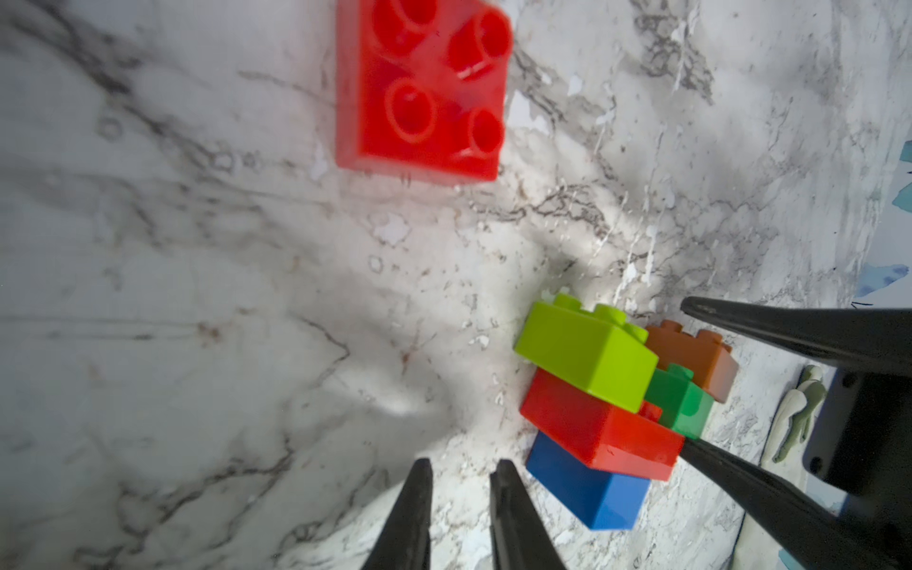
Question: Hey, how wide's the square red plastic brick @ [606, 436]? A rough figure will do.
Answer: 2cm

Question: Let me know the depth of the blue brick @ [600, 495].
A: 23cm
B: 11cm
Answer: B

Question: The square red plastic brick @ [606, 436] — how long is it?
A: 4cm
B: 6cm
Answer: B

